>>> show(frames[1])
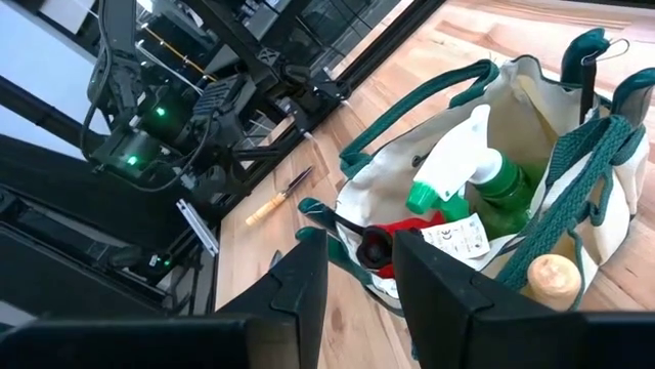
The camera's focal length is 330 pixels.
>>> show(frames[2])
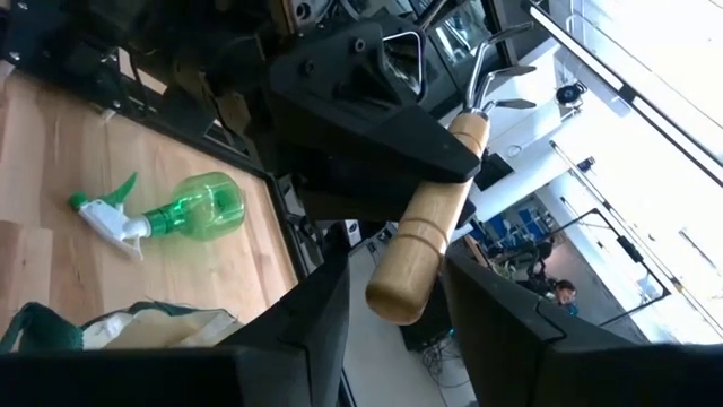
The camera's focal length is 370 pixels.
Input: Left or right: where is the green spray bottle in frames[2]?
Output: left
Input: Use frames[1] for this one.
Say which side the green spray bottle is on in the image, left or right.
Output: right
